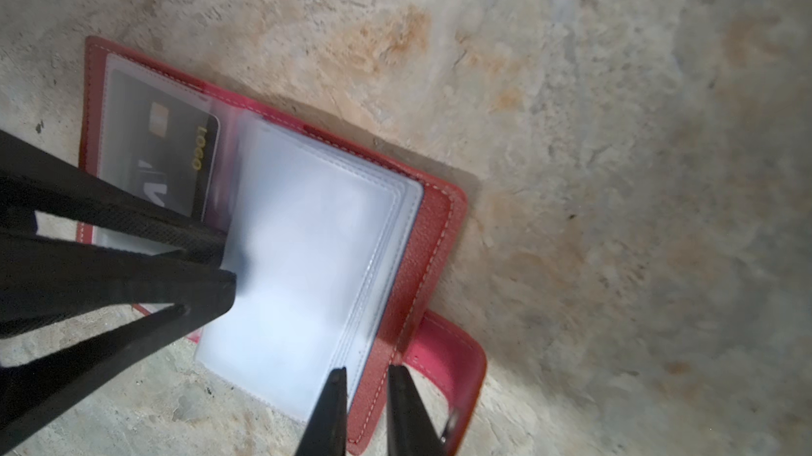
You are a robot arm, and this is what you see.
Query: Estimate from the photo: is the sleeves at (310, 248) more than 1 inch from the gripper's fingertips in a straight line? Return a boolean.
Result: True
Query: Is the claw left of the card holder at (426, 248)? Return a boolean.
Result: True
